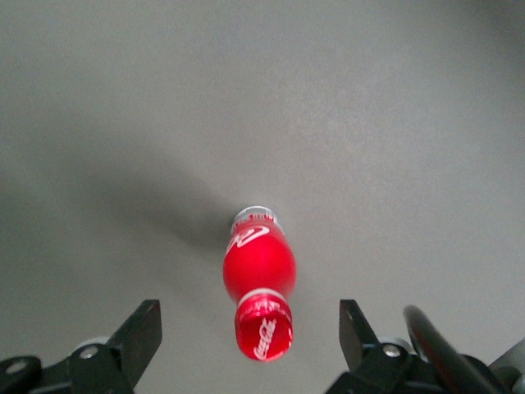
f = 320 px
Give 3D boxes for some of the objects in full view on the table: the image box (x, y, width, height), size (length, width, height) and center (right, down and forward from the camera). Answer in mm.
1. red Coca-Cola bottle: [223, 206, 73, 156]; [36, 33, 193]; [-6, 30, 217] mm

